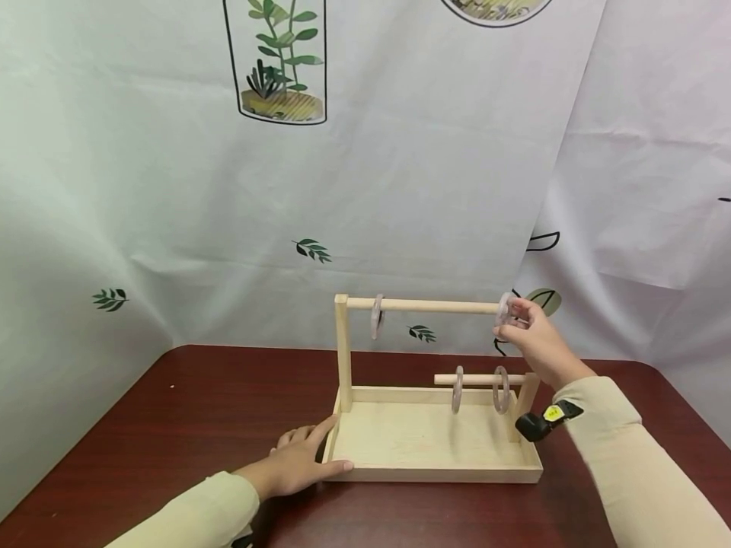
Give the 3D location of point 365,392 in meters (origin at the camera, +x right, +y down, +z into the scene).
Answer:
(0.002, 0.224, 0.604)

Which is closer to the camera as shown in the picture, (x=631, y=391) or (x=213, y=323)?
(x=631, y=391)

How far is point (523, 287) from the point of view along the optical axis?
62.6 cm

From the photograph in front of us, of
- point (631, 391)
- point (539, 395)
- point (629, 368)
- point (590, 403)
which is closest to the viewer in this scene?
point (590, 403)

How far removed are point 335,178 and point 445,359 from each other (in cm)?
45.4

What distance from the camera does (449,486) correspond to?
1.529 ft

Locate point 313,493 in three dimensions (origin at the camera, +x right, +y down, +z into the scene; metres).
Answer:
(-0.068, 0.326, 0.484)

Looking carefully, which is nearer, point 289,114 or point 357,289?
point 289,114

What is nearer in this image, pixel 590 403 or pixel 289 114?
pixel 590 403

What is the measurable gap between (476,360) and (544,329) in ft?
1.042

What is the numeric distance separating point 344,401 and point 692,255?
60.6 cm

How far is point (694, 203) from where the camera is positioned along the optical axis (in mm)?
455

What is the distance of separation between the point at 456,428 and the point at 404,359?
22.1cm

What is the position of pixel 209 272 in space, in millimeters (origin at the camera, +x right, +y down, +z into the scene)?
(-260, -3, 635)

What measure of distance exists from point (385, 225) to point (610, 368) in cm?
52.4

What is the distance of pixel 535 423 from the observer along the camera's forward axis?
359 mm

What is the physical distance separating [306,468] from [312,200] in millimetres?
401

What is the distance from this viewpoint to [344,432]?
560mm

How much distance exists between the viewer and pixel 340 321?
0.494 metres

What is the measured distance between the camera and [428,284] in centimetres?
62.6

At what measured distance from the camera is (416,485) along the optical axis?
47.1cm

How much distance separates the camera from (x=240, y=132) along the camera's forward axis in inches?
19.65

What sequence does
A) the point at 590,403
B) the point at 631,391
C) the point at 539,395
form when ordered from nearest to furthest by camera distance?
the point at 590,403 → the point at 539,395 → the point at 631,391
